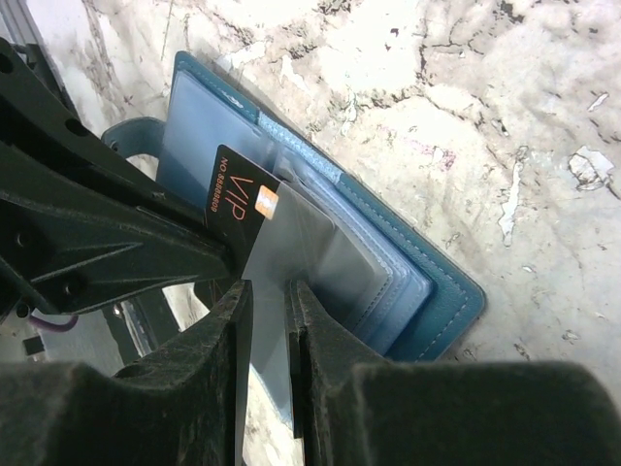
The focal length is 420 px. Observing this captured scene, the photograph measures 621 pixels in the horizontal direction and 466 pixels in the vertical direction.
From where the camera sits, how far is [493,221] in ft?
0.349

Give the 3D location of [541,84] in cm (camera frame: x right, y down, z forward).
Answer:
(5.1, -3.2, 9.4)

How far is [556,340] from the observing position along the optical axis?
0.329ft

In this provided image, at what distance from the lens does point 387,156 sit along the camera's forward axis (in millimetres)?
126

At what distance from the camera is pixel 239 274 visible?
17.2 cm

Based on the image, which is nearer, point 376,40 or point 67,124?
point 376,40

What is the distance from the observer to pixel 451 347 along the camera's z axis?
120 millimetres

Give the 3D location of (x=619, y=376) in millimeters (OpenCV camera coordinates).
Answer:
(66, 31, 92)

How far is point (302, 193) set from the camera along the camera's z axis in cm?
14.4

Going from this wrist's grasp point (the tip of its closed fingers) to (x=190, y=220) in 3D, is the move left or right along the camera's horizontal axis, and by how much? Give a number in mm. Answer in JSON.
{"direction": "left", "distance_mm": 35}

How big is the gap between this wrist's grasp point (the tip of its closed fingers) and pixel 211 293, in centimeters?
5.4

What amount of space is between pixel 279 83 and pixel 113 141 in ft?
0.358

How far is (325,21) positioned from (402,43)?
0.031 metres

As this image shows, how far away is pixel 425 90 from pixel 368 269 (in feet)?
0.175

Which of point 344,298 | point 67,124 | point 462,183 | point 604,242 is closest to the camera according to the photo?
point 604,242

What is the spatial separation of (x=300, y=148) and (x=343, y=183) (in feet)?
0.073

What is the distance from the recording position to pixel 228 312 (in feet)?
0.356

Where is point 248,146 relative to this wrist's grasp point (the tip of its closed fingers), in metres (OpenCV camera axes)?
(-0.010, -0.053, 0.012)

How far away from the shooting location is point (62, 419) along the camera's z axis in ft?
0.100

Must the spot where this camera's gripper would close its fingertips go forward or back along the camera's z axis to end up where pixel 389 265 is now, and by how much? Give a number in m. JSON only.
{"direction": "back", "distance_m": 0.024}

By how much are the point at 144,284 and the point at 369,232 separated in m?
0.105

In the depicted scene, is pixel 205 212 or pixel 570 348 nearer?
pixel 570 348

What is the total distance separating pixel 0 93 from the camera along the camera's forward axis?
0.144 m

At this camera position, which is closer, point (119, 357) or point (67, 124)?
point (67, 124)

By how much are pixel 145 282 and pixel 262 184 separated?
0.074 metres

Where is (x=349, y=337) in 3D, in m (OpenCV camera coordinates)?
(0.009, 0.023, 0.093)

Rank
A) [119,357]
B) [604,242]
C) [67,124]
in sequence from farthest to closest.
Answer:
[119,357] > [67,124] > [604,242]
